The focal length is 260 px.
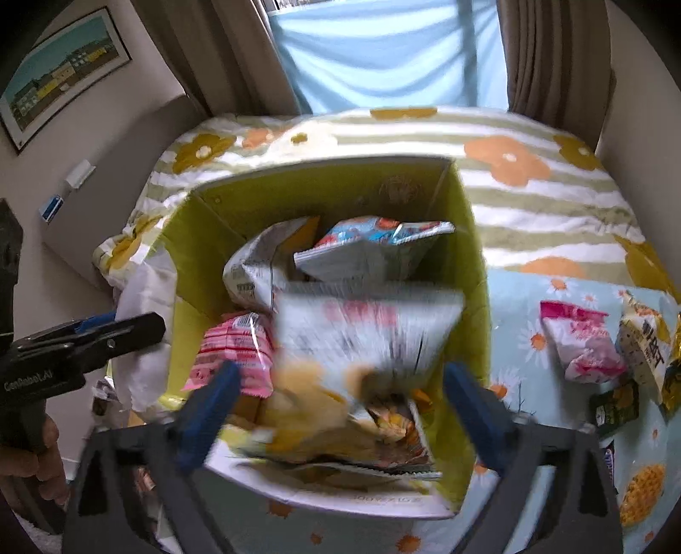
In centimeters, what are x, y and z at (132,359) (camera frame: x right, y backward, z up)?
(-12.9, -11.9, -4.2)

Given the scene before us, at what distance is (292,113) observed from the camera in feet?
3.87

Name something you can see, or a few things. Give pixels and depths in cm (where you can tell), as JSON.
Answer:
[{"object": "striped floral quilt", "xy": [532, 200], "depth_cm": 52.3}, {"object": "light-blue daisy sheet", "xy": [519, 307], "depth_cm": 23.8}, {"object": "blurred packet", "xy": [366, 341]}]

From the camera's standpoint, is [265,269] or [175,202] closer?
[265,269]

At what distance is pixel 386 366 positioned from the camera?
0.435ft

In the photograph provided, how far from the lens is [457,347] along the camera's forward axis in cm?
15.0

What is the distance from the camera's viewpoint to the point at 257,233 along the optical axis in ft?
1.07

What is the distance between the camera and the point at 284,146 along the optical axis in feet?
2.80

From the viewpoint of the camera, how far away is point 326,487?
11.9 centimetres

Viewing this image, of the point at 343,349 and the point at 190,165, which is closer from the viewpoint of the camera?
the point at 343,349

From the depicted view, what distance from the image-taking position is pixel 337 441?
0.395 ft

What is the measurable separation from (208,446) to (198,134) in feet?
4.51

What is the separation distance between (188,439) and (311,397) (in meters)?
0.07

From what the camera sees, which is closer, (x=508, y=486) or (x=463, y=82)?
(x=508, y=486)

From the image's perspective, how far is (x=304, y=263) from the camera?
0.585 ft

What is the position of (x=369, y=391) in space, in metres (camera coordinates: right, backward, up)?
(0.015, -0.130, -0.052)

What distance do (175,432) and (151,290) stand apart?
4.37 inches

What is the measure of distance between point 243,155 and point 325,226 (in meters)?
0.87
